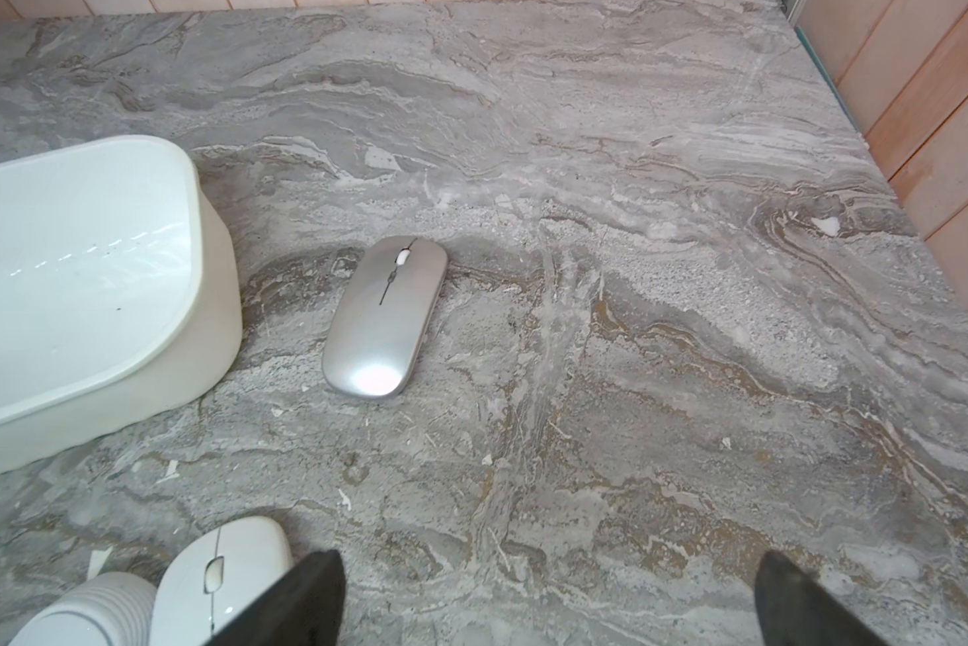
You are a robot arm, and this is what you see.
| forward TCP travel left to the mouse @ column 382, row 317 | 7.3 in |
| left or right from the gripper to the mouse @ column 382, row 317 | left |
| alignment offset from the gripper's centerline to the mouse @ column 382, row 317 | 4.2 in to the left and 1.3 in down |
